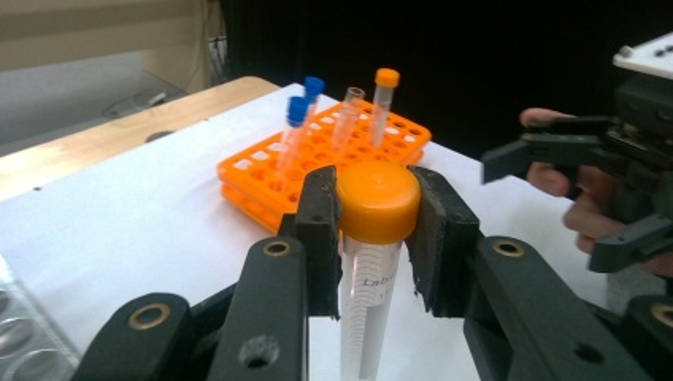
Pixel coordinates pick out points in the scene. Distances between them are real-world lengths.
**What's the distance between the spot at pixel (243,132) and the spot at pixel (264,199)?**
0.189 m

**Give the 3D distance separating the spot at pixel (165,140) and the spot at pixel (223,105).**
0.149 m

**How far does the camera sit from the spot at pixel (165,140)?**
0.409 m

**Need to know if the spot at pixel (38,83) is further from the camera than the spot at pixel (223,105). Yes or no?**
yes

